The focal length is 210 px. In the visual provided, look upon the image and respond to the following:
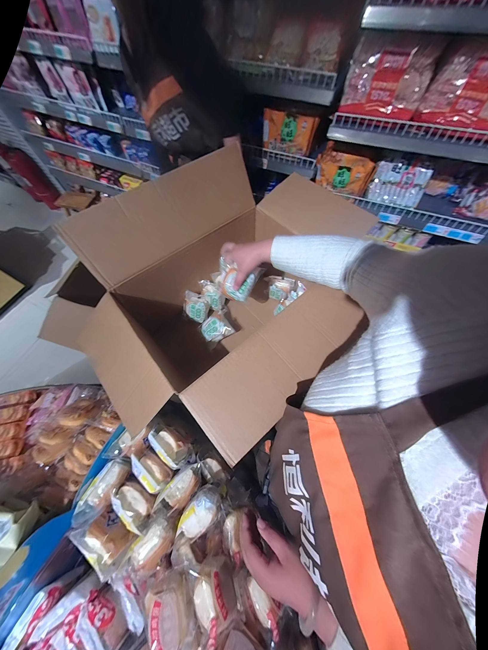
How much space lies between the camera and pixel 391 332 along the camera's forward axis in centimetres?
21.1

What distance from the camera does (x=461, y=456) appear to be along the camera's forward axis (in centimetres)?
15.7

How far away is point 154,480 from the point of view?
476mm

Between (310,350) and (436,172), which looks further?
(436,172)

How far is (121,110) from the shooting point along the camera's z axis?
4.322 feet

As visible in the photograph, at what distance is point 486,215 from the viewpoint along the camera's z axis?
959mm

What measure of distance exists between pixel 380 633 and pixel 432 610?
0.189 ft

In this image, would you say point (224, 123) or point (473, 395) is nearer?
point (473, 395)

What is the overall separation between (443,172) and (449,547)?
4.624 feet

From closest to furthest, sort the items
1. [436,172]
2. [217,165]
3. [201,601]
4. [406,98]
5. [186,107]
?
1. [201,601]
2. [217,165]
3. [186,107]
4. [406,98]
5. [436,172]

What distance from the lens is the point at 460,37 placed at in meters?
0.62

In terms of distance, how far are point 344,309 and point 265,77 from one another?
98.9 cm

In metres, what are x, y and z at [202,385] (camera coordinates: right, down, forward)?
(-0.084, 0.121, 0.426)

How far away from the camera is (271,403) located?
422 millimetres

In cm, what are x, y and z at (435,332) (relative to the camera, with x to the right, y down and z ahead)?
(16.2, 0.6, 18.0)

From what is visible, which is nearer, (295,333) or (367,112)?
(295,333)

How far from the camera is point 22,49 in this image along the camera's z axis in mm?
1108

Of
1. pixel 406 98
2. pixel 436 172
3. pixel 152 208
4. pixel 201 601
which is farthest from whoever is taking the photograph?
pixel 436 172

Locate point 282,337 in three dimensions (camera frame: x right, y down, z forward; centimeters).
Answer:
(8.7, 2.8, 47.1)

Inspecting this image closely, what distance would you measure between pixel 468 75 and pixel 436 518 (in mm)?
1230

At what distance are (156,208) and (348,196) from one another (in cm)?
100.4

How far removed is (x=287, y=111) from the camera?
93.4cm

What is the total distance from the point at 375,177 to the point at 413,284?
44.10 inches
